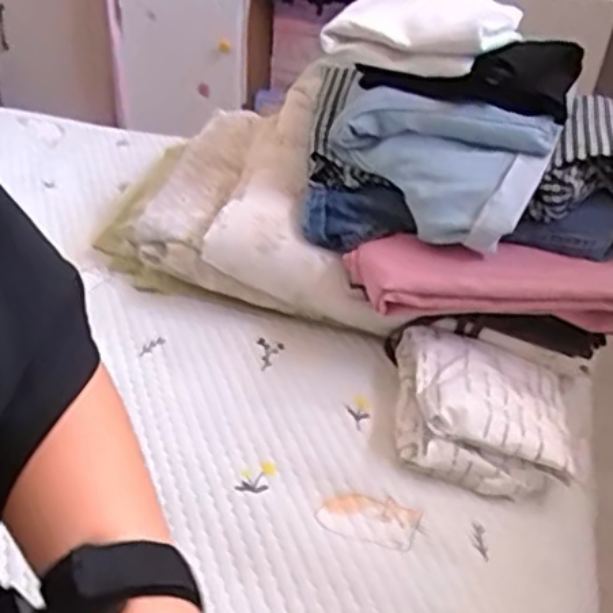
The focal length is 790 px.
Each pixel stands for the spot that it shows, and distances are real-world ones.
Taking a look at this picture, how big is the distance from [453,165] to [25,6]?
59.30 inches

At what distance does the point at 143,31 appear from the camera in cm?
181.9

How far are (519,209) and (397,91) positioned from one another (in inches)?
6.16

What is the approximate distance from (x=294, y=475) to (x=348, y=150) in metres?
0.308

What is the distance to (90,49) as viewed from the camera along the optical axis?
1868 mm

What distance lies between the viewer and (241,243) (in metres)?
0.775

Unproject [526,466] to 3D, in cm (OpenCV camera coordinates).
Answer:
(18.5, 13.6, 66.0)

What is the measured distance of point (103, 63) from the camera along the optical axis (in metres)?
1.871

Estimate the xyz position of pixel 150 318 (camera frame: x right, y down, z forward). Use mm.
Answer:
(-162, 14, 808)

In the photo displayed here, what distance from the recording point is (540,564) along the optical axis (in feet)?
2.057

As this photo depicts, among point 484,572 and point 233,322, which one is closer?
point 484,572

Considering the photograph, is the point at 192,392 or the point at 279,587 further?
the point at 192,392

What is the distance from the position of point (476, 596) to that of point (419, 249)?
31.1 cm

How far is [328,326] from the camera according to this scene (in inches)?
32.53

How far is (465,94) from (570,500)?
0.376 meters

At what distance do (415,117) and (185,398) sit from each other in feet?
1.083

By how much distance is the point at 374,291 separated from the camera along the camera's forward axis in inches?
27.81

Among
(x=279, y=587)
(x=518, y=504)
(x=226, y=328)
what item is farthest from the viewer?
(x=226, y=328)

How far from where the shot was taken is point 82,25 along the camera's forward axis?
1854 millimetres

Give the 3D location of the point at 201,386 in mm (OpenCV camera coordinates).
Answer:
(-100, 77, 740)

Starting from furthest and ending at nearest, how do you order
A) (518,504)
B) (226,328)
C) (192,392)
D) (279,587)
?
(226,328)
(192,392)
(518,504)
(279,587)

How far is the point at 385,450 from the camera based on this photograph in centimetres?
69.1

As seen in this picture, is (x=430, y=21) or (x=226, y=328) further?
(x=226, y=328)
